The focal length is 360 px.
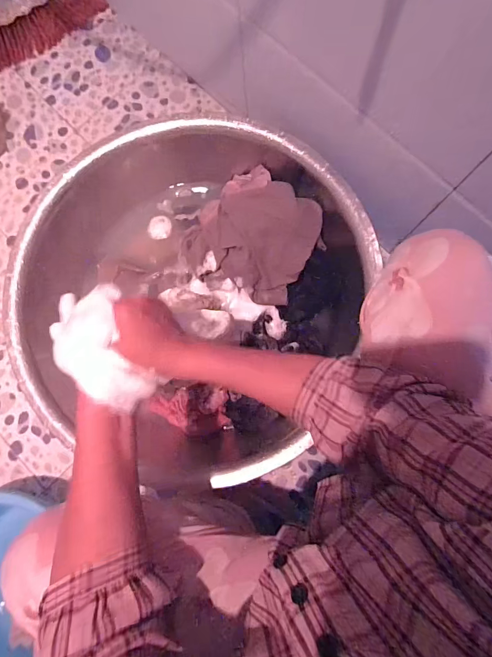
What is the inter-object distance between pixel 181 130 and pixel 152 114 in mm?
298

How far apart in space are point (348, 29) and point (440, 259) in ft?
1.138

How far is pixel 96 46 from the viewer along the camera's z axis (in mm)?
934

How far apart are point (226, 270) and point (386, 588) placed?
59.1 cm

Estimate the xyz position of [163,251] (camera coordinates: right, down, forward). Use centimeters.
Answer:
(-18.2, -17.4, 79.6)

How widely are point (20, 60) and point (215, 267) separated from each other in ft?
2.688

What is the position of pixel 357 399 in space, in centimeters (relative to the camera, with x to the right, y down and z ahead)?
(10.8, 6.7, 34.9)

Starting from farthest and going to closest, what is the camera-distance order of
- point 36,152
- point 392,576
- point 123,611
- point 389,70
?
point 36,152
point 389,70
point 123,611
point 392,576

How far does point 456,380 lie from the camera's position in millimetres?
348

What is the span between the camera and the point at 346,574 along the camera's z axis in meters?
0.264

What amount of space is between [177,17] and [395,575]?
1.257m

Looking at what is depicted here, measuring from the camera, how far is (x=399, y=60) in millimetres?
429

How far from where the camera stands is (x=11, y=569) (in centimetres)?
37.9

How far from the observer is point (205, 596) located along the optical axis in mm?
409

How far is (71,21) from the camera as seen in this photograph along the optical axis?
3.060 ft

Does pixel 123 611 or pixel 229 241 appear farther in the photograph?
pixel 229 241

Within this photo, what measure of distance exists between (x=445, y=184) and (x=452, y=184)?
0.012m

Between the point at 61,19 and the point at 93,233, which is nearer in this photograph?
the point at 93,233

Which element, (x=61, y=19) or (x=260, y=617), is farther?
(x=61, y=19)

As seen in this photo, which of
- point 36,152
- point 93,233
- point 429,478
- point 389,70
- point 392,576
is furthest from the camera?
point 36,152

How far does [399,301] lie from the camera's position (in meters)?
0.369

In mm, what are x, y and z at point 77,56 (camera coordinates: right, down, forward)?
(-445, -720, 929)

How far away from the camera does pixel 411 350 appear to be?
1.211ft
